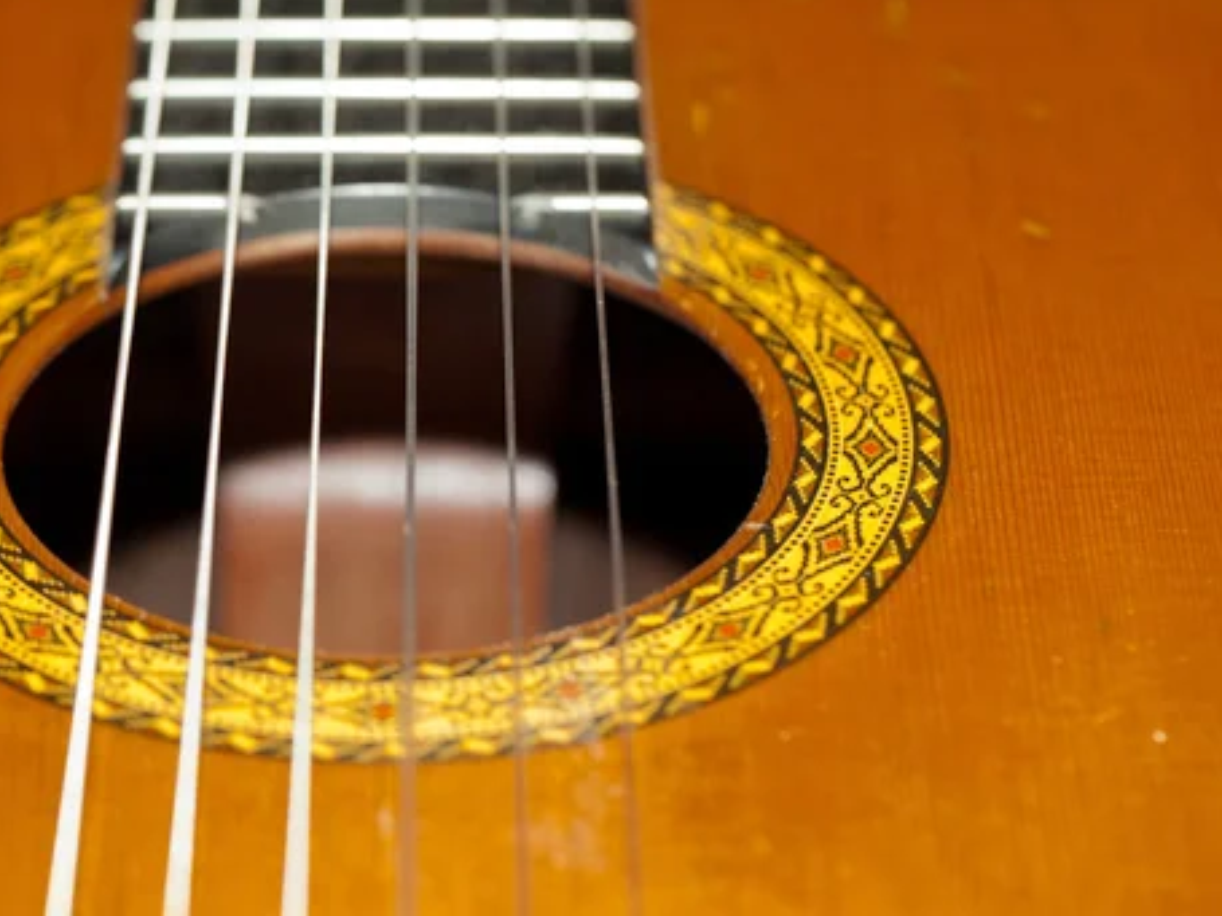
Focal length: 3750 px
The range from the camera to the patterned inlay border at pixel x=355, y=705 is thirty-seven centimetres.
In camera coordinates, the fret wire at pixel x=388, y=143 has a depth of forty-four centimetres.
The camera depth at the sound hole at pixel x=363, y=455 is forty-six centimetres.
